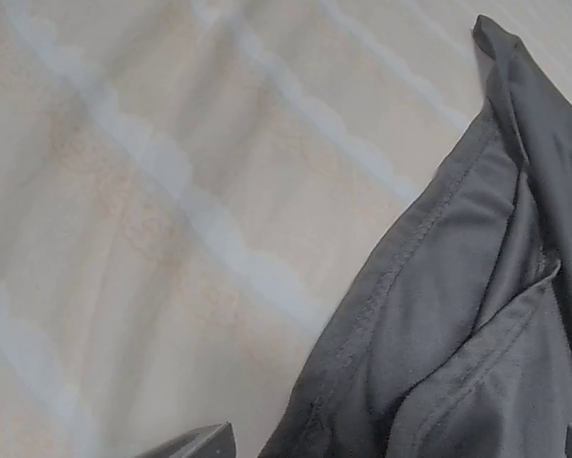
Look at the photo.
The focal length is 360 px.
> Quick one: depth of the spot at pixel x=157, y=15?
16.2 cm
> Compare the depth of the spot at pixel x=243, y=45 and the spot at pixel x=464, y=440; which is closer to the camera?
the spot at pixel x=464, y=440
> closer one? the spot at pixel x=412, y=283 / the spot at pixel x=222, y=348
the spot at pixel x=222, y=348
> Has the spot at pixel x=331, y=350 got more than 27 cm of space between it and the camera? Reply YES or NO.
NO
